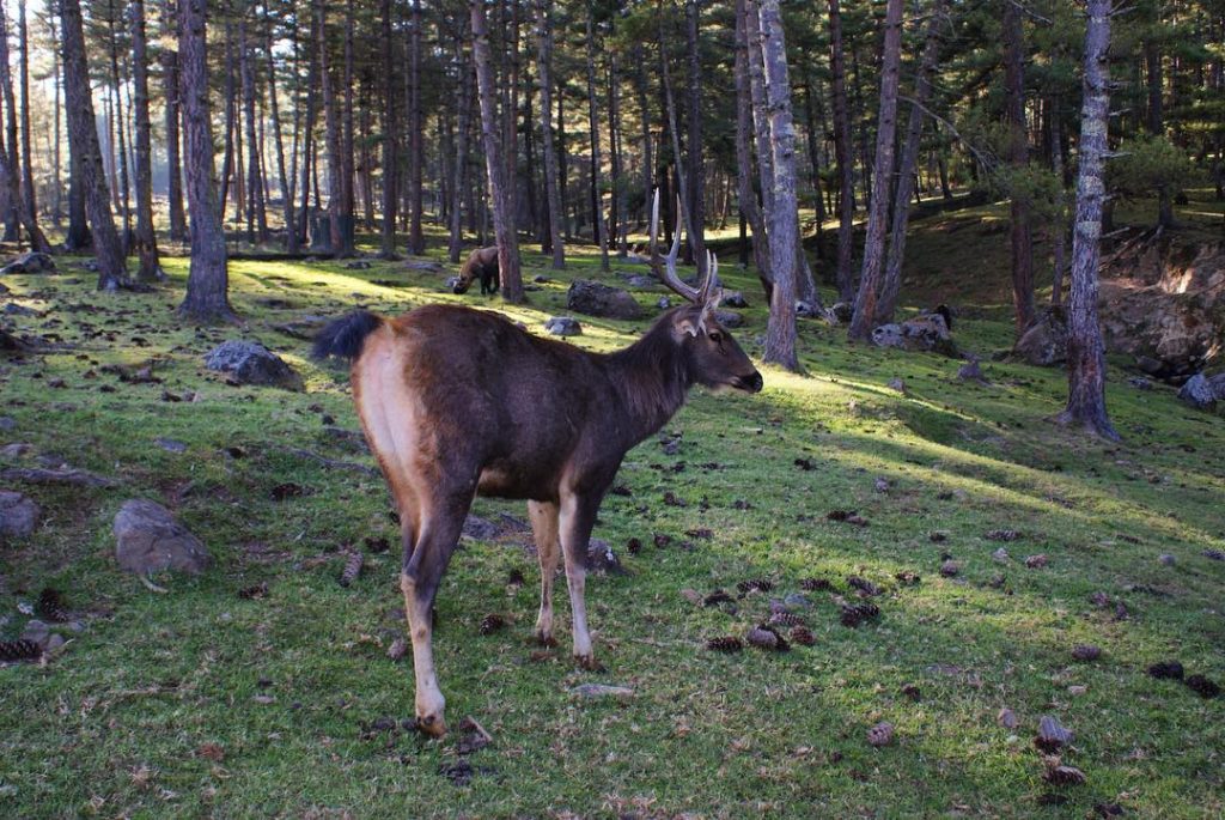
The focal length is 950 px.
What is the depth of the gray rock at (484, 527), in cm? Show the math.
Edges: (464, 524), (501, 534)
True span ≈ 32.8 cm
Apparent span = √((501 - 464)² + (534 - 524)²) = 38 px
Depth = focal length × true span / apparent span = 950 × 32.8 / 38 = 820.0 cm
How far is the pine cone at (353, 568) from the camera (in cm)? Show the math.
Edges: (360, 551), (346, 586)
True span ≈ 27.8 cm
Apparent span = √((360 - 346)² + (586 - 551)²) = 38 px
Depth = focal length × true span / apparent span = 950 × 27.8 / 38 = 695.0 cm
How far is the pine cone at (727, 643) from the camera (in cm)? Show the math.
Edges: (705, 645), (744, 645)
True span ≈ 26.5 cm
Apparent span = 744 - 705 = 39 px
Depth = focal length × true span / apparent span = 950 × 26.5 / 39 = 645.5 cm
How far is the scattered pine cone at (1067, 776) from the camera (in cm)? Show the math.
Edges: (1043, 776), (1085, 776)
True span ≈ 23.4 cm
Apparent span = 1085 - 1043 = 42 px
Depth = focal length × true span / apparent span = 950 × 23.4 / 42 = 529.3 cm
